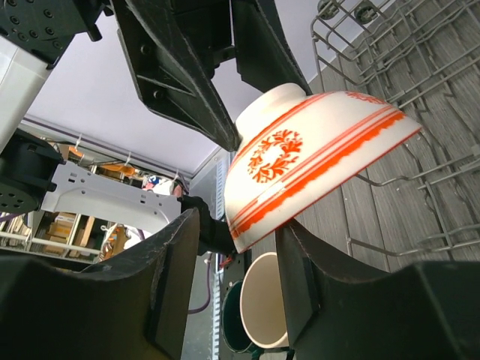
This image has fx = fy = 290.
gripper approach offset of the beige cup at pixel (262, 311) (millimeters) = 11
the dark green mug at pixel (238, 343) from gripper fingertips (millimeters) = 304
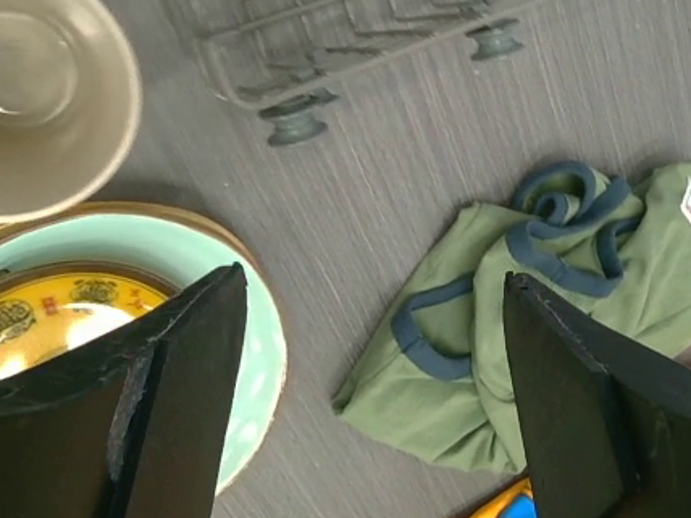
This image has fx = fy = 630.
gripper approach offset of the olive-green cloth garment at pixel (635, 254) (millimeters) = 195
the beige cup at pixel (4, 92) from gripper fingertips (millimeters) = 253
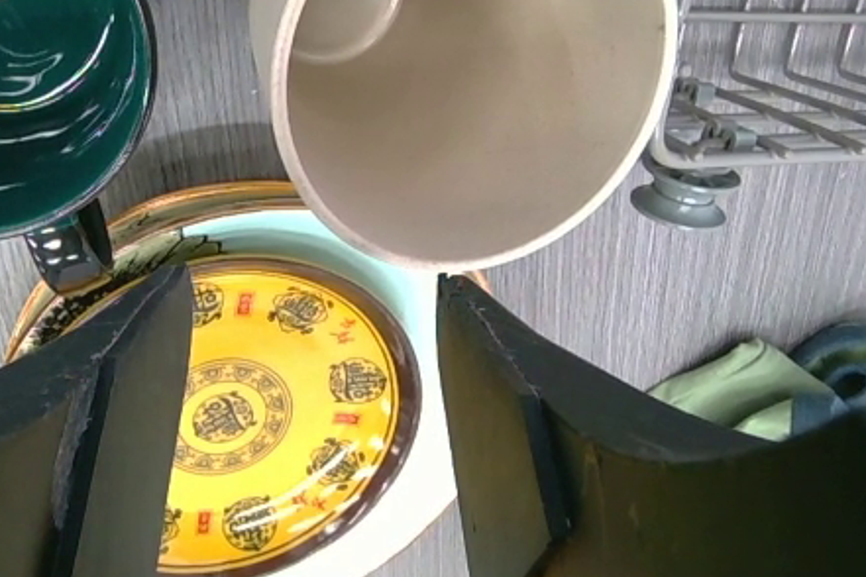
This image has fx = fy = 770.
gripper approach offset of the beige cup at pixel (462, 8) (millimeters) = 117
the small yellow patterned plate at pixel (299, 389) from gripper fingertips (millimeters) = 163
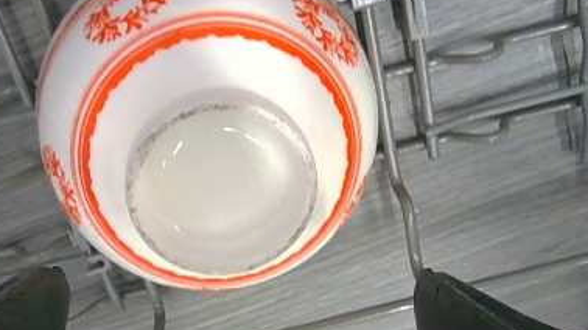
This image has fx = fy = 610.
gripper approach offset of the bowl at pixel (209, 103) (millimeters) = 31
